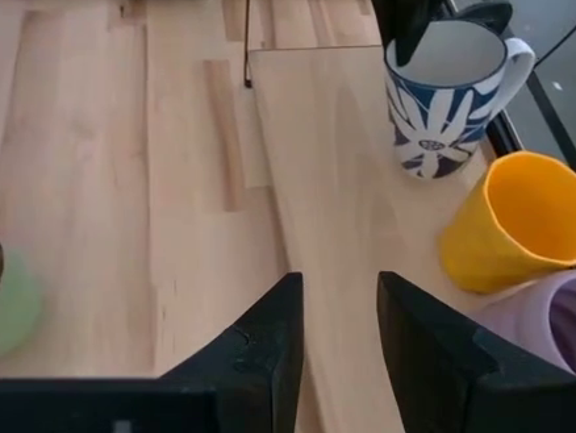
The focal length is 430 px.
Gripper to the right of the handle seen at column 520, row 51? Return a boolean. False
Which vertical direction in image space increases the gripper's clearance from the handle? Down.
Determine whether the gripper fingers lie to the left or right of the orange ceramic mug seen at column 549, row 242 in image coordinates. Left.
